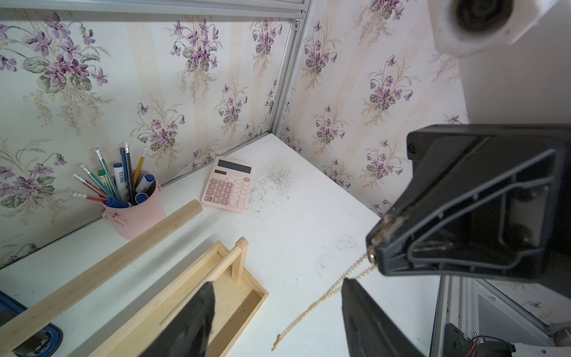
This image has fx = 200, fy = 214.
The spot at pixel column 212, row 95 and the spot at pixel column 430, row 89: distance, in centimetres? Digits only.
56.1
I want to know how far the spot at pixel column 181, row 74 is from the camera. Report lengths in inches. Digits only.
17.4
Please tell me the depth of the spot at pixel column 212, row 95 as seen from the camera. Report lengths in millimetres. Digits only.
537
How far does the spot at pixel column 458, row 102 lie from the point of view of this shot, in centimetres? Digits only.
48.1
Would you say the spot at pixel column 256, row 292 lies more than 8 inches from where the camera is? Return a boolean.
true
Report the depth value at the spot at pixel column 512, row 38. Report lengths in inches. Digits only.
3.1
